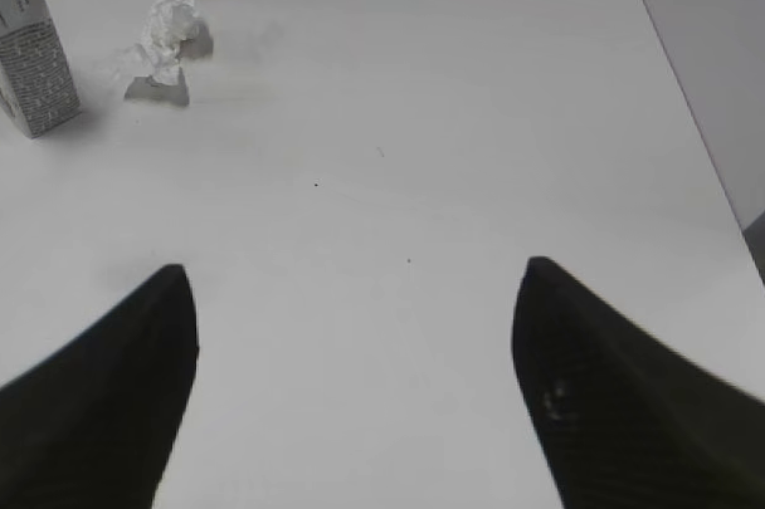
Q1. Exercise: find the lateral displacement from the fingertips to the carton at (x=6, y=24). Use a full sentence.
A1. Taken left-right from the claw, the carton at (x=6, y=24) is located 19.0 cm to the left.

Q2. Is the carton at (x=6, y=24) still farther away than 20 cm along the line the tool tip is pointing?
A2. yes

